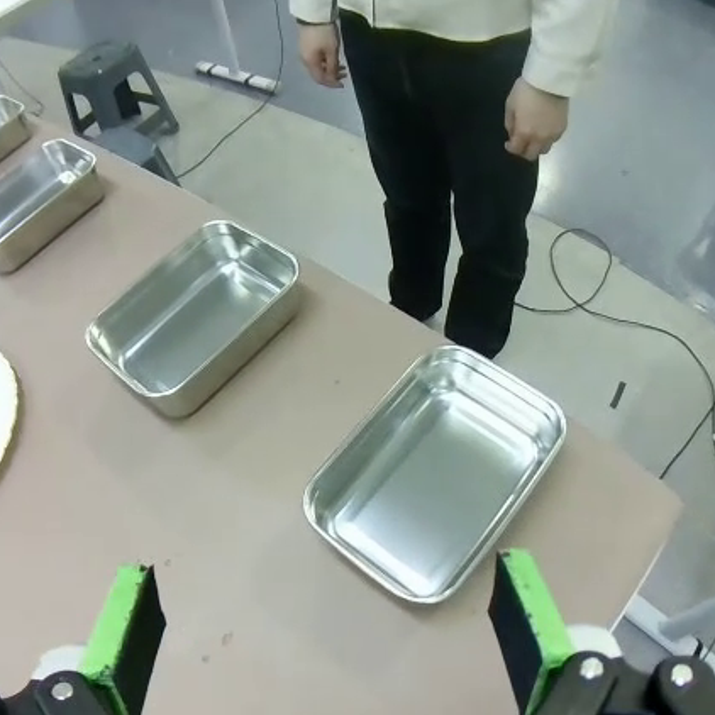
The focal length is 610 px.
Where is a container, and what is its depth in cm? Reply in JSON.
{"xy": [212, 304], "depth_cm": 59.7}
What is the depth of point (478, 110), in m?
0.819
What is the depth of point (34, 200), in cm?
74.6
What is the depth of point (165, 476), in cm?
51.5
